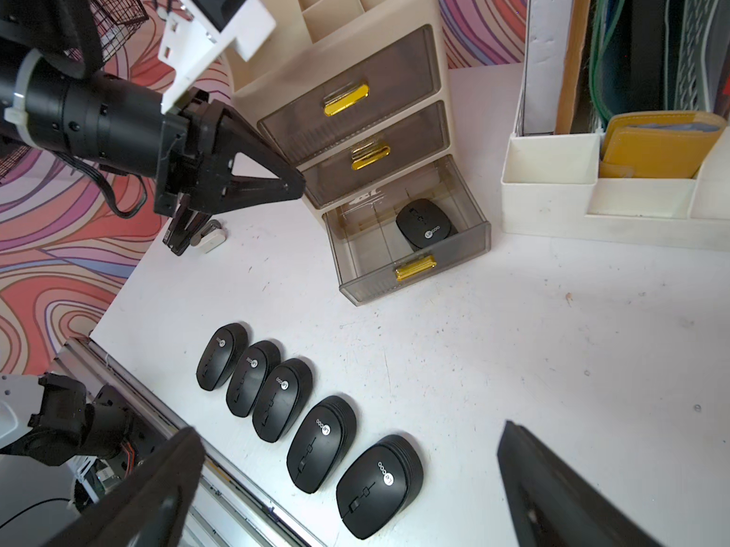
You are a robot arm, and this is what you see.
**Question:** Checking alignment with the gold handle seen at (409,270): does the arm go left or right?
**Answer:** right

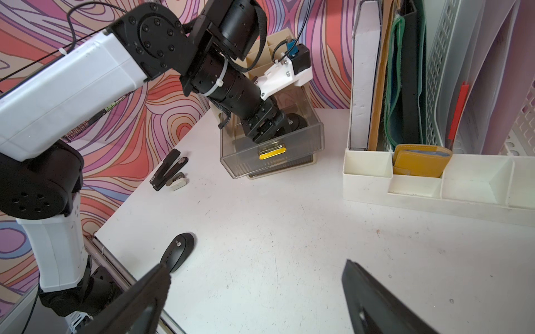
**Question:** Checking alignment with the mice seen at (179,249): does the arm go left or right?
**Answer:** left

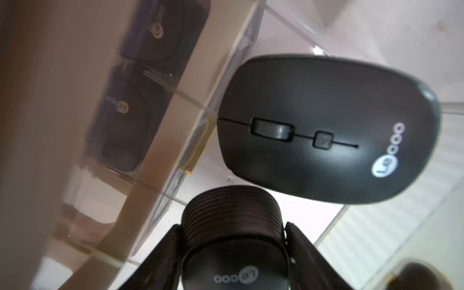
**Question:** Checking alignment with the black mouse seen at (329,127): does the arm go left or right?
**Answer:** right

